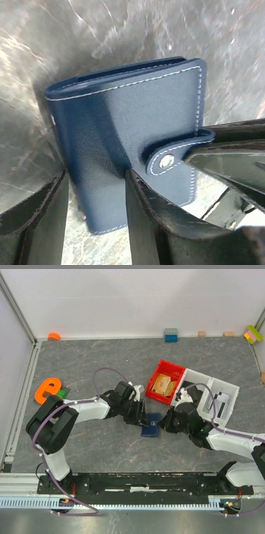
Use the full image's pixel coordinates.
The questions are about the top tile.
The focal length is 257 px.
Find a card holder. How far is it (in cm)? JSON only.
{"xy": [122, 113], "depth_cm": 12.5}
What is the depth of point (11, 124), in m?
0.121
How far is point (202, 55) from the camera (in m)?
0.191
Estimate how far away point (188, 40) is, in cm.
17.5
